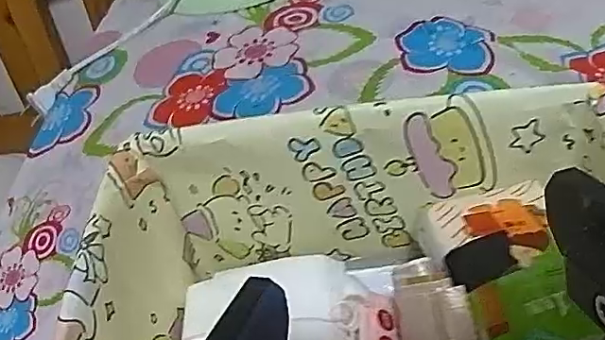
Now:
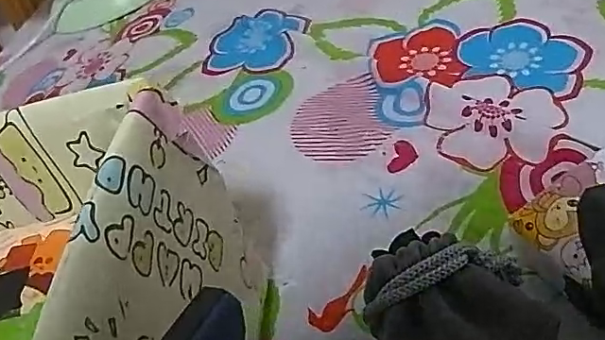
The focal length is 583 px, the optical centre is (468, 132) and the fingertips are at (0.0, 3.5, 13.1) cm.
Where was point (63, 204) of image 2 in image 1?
[474, 180]
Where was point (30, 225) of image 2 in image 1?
[463, 197]
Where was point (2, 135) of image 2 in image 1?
[439, 117]
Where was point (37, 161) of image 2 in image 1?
[470, 142]
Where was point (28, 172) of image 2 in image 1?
[452, 151]
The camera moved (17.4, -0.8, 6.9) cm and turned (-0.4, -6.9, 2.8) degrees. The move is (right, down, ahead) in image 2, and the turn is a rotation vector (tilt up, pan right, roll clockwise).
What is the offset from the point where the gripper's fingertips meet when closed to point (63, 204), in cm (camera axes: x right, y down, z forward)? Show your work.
In image 1: (474, 180)
Lens distortion: too large to triangulate
Depth ≈ 16.7 cm
Right of the camera ≈ -14.2 cm
Down from the camera ≈ 2.5 cm
From the fingertips = (right, down, depth) - fingertips = (-14.2, 2.5, 16.7) - (0.0, 3.5, 13.1) = (-14.2, -1.0, 3.6) cm
Would closing now pinch that exact spot? no
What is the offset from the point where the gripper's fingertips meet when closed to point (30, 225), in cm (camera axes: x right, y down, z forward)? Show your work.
In image 1: (463, 197)
Lens distortion: too large to triangulate
Depth ≈ 15.3 cm
Right of the camera ≈ -14.7 cm
Down from the camera ≈ 3.1 cm
From the fingertips = (right, down, depth) - fingertips = (-14.7, 3.1, 15.3) - (0.0, 3.5, 13.1) = (-14.7, -0.4, 2.2) cm
Would closing now pinch that exact spot? no
